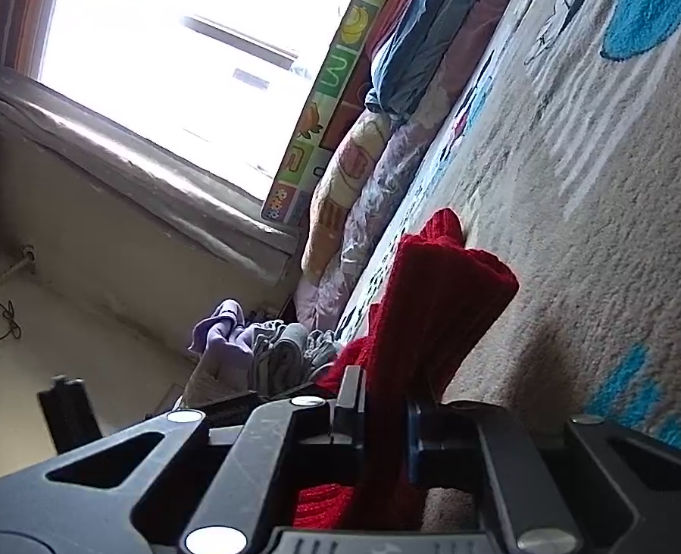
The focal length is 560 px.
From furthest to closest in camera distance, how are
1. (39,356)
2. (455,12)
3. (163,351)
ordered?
(163,351) > (39,356) > (455,12)

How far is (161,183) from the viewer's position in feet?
6.763

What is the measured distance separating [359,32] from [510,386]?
5.679ft

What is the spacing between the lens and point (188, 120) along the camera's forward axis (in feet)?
7.019

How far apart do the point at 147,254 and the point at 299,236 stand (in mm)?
729

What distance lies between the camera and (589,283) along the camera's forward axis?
14.4 cm

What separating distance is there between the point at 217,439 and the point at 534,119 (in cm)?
28.8

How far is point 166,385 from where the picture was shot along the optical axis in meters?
2.531

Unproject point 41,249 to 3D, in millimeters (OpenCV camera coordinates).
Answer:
(-1523, -119, 2572)

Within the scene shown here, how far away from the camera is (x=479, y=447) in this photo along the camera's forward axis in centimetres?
8.3

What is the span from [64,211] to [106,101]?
555mm

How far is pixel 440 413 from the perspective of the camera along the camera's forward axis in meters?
0.098

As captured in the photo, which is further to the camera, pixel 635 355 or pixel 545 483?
pixel 635 355

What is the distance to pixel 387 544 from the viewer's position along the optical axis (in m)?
0.056

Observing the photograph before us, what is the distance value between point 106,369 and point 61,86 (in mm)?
1308

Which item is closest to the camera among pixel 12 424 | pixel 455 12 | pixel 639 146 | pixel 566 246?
pixel 639 146

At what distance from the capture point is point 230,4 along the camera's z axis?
1.877 metres

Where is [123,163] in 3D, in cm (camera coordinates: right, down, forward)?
(-85.8, -43.4, 206.4)

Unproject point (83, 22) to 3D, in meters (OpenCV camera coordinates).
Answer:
(-1.122, -1.064, 2.056)

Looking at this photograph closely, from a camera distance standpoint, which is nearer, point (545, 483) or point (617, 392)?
point (545, 483)

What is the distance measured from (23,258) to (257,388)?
2.528 metres

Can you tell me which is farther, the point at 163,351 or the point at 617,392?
the point at 163,351

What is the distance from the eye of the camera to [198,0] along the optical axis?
1.899m
